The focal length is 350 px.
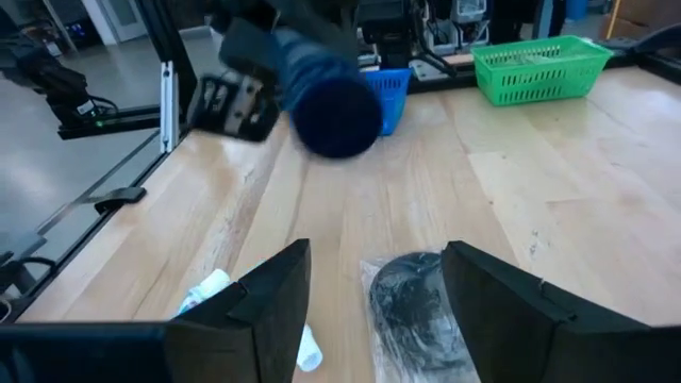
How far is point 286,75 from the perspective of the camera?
0.15m

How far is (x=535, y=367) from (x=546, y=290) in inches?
0.62

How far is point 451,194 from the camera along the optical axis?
34.1 cm

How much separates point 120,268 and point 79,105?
434 millimetres

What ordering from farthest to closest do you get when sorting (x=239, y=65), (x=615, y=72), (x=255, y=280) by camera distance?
(x=615, y=72) > (x=239, y=65) > (x=255, y=280)

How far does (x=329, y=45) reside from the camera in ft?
0.52

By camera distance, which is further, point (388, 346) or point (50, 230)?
point (50, 230)

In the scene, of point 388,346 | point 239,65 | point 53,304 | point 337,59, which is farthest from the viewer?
point 53,304

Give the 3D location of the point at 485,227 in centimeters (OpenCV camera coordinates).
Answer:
(12.1, 2.8, 29.7)

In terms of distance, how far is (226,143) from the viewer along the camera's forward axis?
51.8 cm

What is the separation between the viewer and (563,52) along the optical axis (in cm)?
51.1

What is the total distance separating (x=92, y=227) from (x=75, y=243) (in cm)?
2.5

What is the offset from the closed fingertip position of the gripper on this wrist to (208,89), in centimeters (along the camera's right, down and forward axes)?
(-9.4, -8.3, 10.4)

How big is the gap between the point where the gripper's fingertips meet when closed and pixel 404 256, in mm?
175

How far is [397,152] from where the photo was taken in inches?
16.57

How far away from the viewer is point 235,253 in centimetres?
31.8

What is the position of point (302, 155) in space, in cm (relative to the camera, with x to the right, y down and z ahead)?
(-5.3, -5.0, 45.2)

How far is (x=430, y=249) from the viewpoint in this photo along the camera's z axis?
28.7 cm

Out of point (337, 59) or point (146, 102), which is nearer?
point (337, 59)

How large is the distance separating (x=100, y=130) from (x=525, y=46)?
721 mm

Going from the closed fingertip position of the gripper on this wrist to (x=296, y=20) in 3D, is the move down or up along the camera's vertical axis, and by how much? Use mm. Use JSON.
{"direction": "up", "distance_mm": 98}

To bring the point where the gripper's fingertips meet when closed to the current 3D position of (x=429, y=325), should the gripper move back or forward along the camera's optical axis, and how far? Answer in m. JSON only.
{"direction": "forward", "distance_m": 0.120}

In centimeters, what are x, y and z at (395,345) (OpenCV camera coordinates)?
(3.3, 9.6, 22.2)

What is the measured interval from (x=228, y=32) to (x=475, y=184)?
0.869ft

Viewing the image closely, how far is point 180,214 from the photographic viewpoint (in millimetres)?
383

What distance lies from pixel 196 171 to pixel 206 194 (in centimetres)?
6.6

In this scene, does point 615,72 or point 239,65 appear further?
point 615,72
